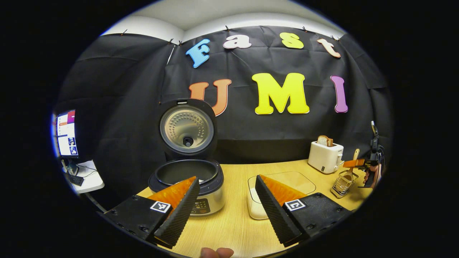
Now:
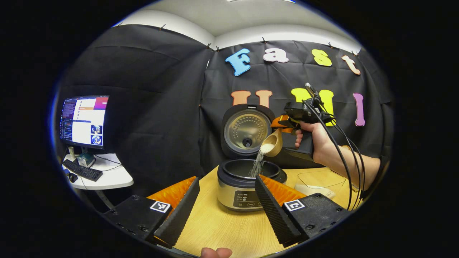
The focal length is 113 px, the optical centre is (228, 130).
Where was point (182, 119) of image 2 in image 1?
[143, 119]
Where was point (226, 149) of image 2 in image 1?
[167, 150]
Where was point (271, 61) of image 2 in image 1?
[232, 48]
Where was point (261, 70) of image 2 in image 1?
[220, 59]
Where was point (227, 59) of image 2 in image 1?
[187, 52]
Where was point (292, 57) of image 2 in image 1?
[256, 42]
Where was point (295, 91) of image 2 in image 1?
[257, 77]
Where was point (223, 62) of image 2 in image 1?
[184, 56]
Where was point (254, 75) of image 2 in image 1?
[213, 65]
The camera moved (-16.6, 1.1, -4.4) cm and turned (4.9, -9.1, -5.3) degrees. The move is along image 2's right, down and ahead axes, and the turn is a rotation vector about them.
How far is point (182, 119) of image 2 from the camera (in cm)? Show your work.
Same point in image 1: (143, 119)
Lens distortion: too large to triangulate
Depth by eye: about 83.2 cm
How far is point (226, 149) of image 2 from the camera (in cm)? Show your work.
Same point in image 1: (167, 150)
Lens distortion: too large to triangulate
Depth by eye: about 45.1 cm
